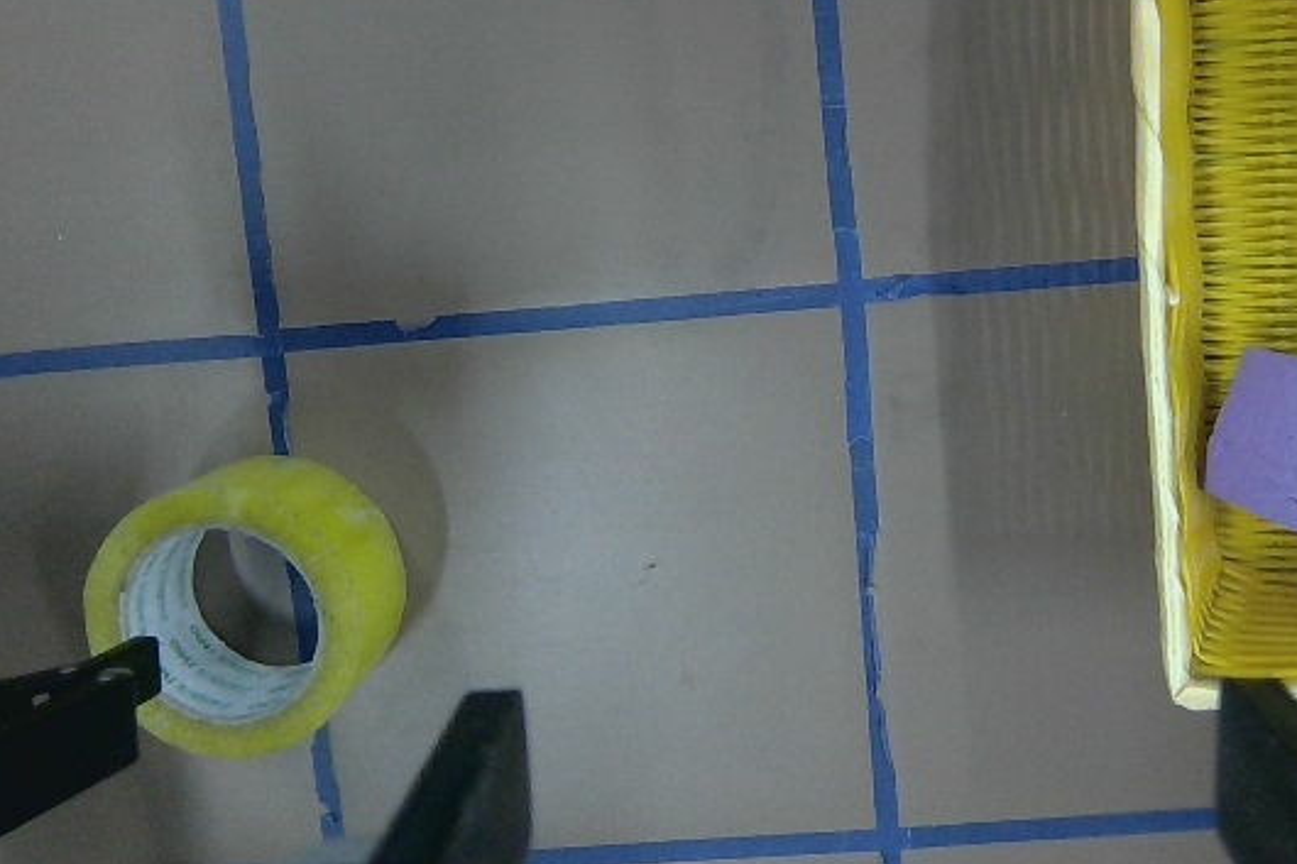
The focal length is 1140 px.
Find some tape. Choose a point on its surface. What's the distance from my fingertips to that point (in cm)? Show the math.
Where the fingertips would meet: at (865, 711), depth ≈ 16.0 cm
Tape: at (228, 703), depth ≈ 45.9 cm
Forward = object depth − fingertip depth = 45.9 − 16.0 = 29.9 cm
Right of the fingertips ≈ -23.5 cm
Down from the fingertips ≈ 10.5 cm
Straight-line distance = √(forward² + right² + down²) = √(29.9² + (-23.5)² + 10.5²) = 39.5 cm
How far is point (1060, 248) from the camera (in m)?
0.463
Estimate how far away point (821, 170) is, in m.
0.463
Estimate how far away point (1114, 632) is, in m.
0.479
